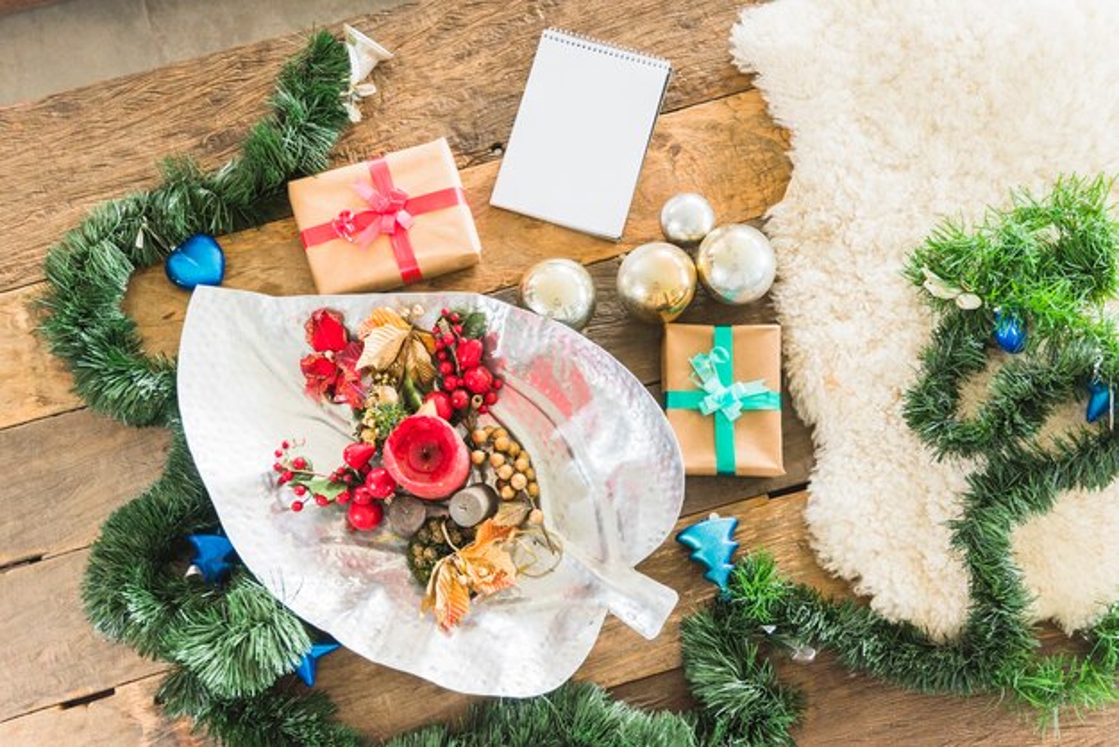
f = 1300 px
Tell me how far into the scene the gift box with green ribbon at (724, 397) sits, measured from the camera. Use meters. 1.33 m
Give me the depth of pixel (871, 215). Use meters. 1.37 m
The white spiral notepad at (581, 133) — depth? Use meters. 1.39 m
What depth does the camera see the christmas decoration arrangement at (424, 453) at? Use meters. 1.18 m
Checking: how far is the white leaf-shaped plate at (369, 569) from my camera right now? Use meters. 1.27 m
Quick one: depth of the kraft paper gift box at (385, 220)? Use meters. 1.34 m
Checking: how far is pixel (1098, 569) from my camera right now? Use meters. 1.34 m
